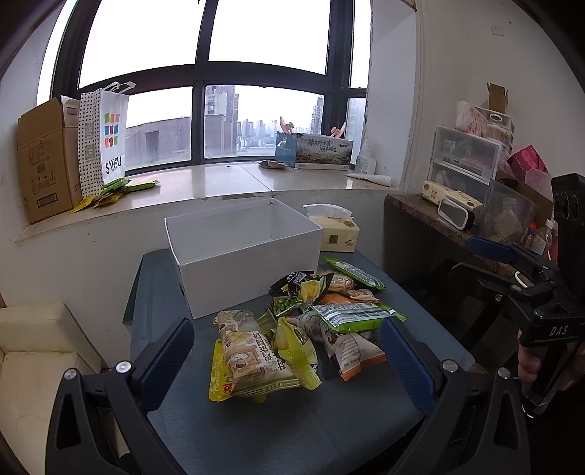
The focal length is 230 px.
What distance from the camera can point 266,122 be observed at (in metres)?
1.023

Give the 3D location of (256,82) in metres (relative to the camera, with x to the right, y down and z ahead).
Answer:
(-0.159, -0.834, 0.856)

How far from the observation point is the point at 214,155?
101.2 cm

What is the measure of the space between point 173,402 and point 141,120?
111.9 centimetres

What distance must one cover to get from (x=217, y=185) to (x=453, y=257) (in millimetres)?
1363

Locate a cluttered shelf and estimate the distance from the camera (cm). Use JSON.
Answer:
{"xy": [472, 189], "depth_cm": 66.6}

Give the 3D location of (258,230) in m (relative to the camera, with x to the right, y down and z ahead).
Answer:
(-0.082, -0.063, 0.601)

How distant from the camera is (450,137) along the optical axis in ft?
2.281

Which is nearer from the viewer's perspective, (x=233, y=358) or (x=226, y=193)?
(x=233, y=358)

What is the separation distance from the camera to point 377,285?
0.442 meters

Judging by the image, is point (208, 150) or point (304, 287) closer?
point (304, 287)

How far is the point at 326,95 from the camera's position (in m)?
1.020

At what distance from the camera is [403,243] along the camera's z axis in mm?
1023

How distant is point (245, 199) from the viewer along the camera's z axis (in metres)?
0.596

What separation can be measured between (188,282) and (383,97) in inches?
40.30

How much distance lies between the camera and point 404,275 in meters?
1.197

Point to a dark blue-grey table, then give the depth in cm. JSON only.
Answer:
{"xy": [293, 431], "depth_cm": 22.2}

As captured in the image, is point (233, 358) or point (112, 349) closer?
point (233, 358)

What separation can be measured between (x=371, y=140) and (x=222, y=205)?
752mm
